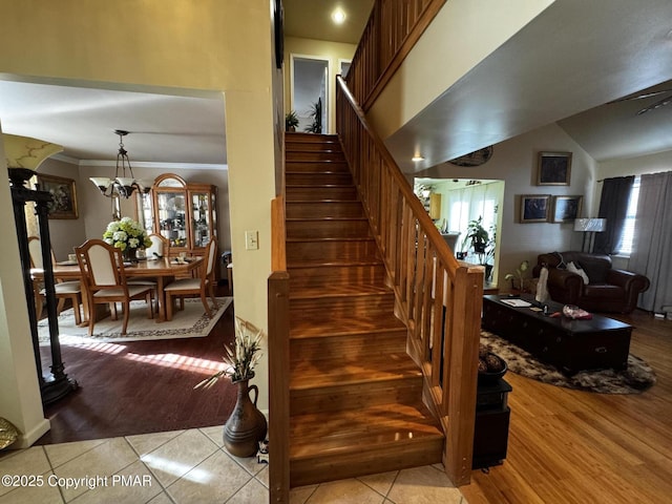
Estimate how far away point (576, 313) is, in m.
2.76
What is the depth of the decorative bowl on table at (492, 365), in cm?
163.7
